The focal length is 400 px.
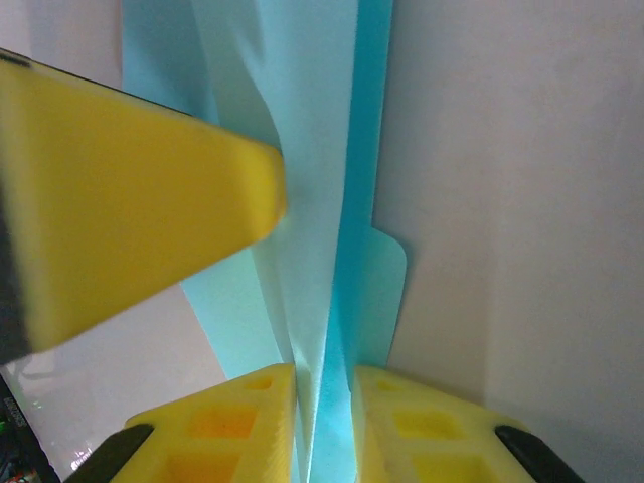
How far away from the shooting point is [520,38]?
0.200 feet

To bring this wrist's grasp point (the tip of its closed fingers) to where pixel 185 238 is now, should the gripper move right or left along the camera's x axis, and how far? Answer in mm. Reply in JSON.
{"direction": "left", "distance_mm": 21}

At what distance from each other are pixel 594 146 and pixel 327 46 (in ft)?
0.168

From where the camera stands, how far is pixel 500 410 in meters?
0.074

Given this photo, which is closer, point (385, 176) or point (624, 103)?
point (624, 103)

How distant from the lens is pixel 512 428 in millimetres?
64

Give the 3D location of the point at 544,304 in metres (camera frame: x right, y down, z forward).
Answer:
(0.038, 0.011, 0.066)

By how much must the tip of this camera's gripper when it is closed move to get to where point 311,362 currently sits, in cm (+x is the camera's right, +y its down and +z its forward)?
(-0.3, -0.4, 0.4)

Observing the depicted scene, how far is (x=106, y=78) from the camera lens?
0.485 feet

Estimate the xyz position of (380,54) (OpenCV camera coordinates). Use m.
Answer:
(0.011, -0.035, 0.073)

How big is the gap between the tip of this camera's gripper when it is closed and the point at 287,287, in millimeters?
25

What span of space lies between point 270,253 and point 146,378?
0.368 ft

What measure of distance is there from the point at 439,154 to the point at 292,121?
34 mm

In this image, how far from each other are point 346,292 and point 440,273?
0.022m

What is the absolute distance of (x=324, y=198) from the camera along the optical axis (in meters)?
0.087

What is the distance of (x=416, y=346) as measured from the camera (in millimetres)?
83

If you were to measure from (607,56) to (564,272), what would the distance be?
1.26 inches

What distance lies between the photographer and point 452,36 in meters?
0.067

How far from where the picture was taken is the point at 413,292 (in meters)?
0.081

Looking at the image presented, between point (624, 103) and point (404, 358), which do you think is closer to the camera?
point (624, 103)

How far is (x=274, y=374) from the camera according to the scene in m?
0.083

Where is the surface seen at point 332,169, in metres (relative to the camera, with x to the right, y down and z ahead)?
(0.003, -0.015, 0.084)

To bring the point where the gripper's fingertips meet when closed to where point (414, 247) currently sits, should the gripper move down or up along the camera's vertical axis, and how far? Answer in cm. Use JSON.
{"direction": "up", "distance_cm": 3.3}
